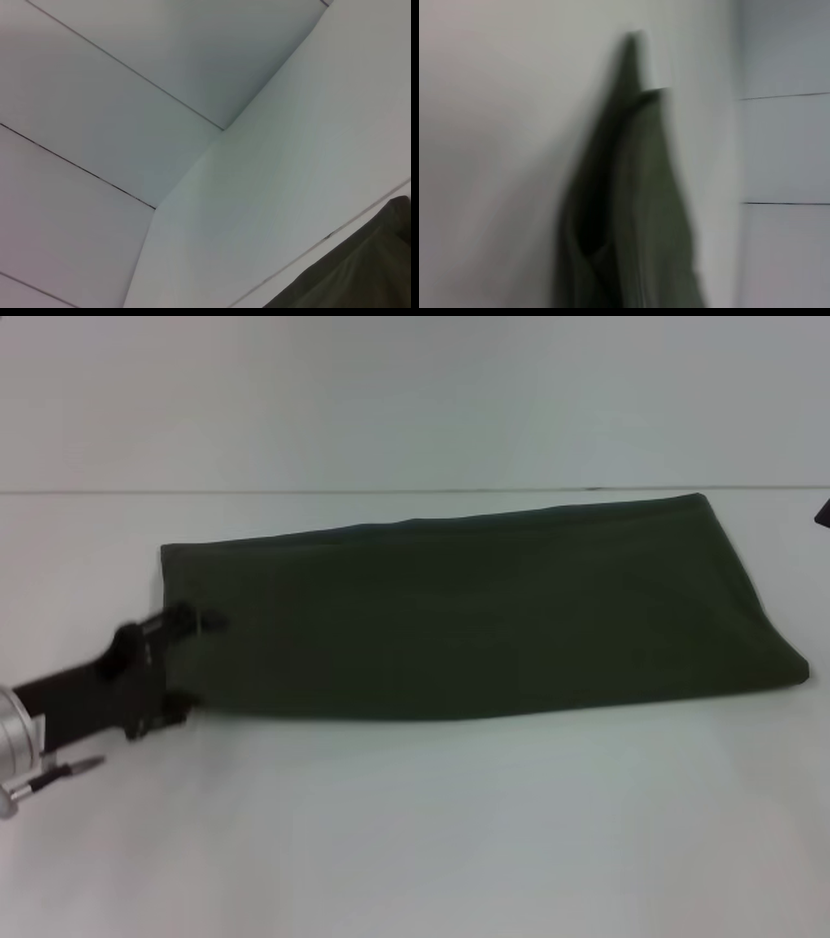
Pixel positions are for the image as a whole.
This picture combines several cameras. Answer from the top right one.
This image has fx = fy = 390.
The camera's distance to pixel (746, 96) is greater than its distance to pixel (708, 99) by 45.7 cm.
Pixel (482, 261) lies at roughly 13.8 cm from the camera.
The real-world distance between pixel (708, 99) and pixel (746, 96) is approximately 50.4 cm.
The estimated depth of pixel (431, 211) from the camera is 11.8 cm.
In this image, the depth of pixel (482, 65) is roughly 13.7 cm.
